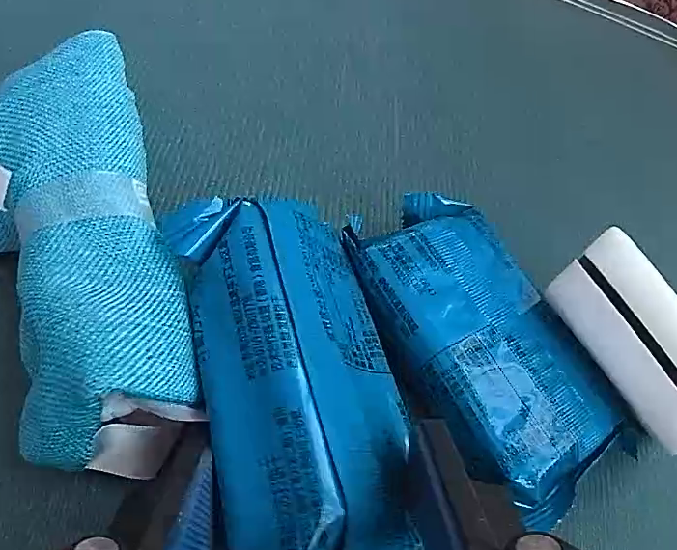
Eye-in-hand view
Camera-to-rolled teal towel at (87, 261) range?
11.4 centimetres.

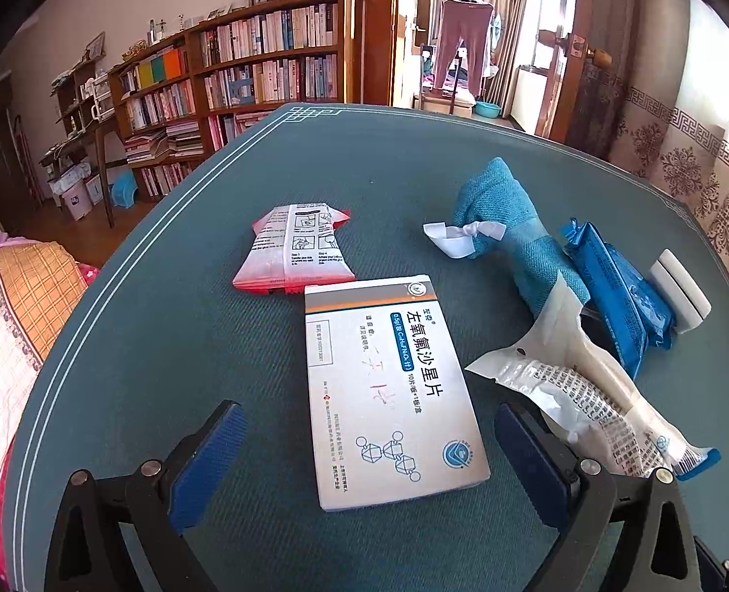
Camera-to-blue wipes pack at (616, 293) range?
11.9 centimetres.

